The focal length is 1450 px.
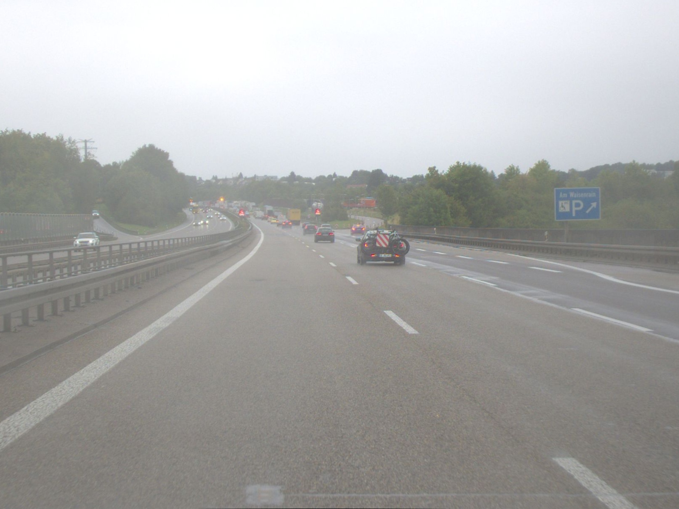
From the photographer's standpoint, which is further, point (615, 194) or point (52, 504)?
point (615, 194)

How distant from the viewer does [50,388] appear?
14095 millimetres

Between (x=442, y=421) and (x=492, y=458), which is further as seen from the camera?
(x=442, y=421)

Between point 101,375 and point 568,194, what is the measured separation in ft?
211

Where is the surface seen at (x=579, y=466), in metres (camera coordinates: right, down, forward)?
(1.57, 1.38, 9.57)

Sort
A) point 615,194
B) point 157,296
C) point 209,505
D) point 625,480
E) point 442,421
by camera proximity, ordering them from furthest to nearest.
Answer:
point 615,194
point 157,296
point 442,421
point 625,480
point 209,505

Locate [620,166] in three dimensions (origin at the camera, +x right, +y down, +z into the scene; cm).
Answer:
(1498, -466, 7772)

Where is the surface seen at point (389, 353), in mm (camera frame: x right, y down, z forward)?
(633, 1240, 18300)

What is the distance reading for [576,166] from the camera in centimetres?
7799

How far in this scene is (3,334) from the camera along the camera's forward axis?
744 inches

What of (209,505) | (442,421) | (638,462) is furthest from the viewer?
(442,421)

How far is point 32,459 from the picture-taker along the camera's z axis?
9718mm

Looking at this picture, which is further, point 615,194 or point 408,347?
point 615,194

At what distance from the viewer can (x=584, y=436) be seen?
35.9ft

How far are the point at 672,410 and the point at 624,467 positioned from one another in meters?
3.10

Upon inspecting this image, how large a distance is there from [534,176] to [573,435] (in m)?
67.9

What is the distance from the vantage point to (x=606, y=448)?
10.4 meters

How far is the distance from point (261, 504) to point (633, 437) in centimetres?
390

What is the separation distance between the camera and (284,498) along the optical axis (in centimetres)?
831

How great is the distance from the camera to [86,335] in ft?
66.1

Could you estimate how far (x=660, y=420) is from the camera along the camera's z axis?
11.9m

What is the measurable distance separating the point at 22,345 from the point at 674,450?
1002 cm

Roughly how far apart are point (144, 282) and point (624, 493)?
28258 mm
